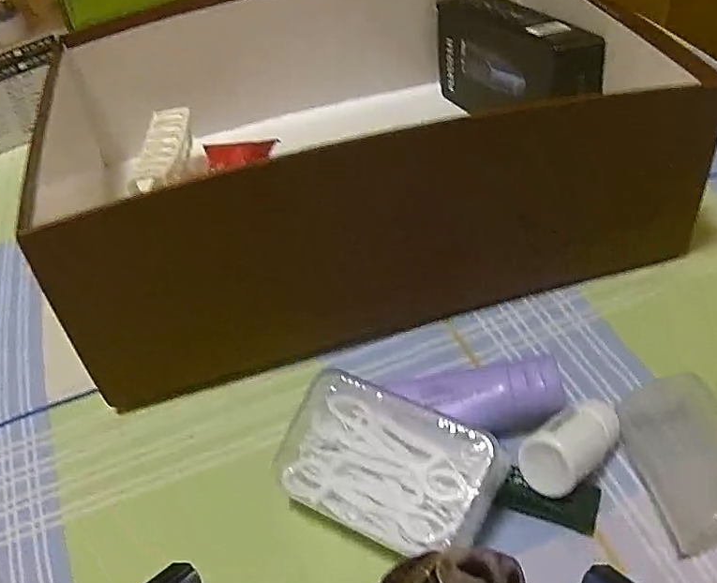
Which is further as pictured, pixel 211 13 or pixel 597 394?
pixel 211 13

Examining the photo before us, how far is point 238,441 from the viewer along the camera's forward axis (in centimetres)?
32.0

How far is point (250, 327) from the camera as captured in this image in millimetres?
327

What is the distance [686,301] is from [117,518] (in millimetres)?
313

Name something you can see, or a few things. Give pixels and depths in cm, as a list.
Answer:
- small white bottle (570,445): 26.0 cm
- black carton (518,52): 42.3 cm
- flat dark green packet (549,504): 26.7 cm
- lilac plastic tube (498,391): 29.5 cm

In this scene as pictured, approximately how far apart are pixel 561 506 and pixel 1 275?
0.380 meters

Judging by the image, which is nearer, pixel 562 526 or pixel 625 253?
pixel 562 526

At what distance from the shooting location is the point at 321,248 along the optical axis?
1.007ft

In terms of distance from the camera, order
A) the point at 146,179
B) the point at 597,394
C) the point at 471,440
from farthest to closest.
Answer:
the point at 146,179 > the point at 597,394 > the point at 471,440

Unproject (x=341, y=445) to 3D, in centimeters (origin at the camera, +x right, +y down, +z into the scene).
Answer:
(-0.7, 6.0, 27.2)

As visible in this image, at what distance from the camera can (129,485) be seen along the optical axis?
30.7cm

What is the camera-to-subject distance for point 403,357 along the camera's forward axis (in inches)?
13.71

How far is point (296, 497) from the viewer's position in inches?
10.64

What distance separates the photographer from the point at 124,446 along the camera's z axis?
324 mm

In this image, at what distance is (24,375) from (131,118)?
0.212 metres

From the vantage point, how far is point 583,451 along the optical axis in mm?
262

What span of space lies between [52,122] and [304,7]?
19.5 cm

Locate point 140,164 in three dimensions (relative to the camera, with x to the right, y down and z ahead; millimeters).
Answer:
(-135, -82, 419)
